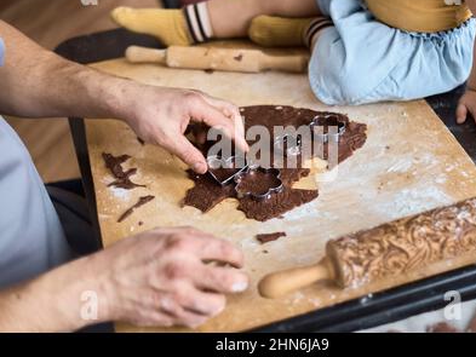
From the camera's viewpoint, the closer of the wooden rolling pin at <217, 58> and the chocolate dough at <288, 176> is the chocolate dough.
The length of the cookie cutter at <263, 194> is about 6 centimetres.
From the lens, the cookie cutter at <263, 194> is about 135 centimetres away.
